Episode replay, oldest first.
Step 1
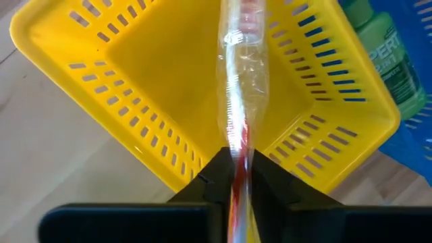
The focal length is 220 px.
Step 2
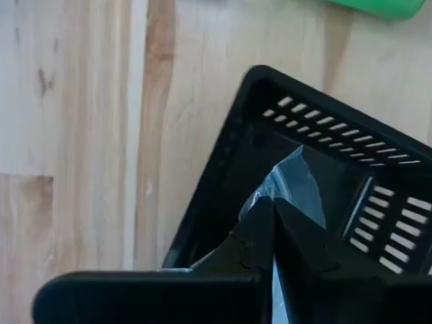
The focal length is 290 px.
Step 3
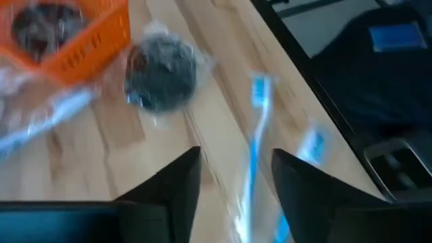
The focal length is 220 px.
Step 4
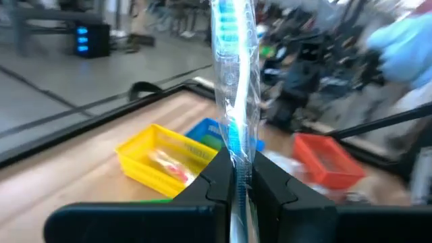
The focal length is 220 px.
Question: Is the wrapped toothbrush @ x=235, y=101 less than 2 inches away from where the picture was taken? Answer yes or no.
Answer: no

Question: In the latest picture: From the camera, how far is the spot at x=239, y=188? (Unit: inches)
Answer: approximately 3.5 inches

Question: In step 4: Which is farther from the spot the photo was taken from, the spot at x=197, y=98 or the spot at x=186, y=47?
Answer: the spot at x=186, y=47

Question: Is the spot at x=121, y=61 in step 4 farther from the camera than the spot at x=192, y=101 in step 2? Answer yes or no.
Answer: yes

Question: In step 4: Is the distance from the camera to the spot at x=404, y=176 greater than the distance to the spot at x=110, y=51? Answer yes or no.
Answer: no

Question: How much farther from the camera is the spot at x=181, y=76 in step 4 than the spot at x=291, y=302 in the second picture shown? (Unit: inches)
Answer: 126.4 inches

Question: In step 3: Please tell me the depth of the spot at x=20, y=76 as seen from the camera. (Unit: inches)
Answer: approximately 8.2 inches

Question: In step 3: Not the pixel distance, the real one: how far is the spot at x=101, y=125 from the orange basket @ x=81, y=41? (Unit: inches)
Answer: approximately 3.1 inches

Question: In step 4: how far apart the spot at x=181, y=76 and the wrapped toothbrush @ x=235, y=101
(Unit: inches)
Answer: approximately 130.4 inches

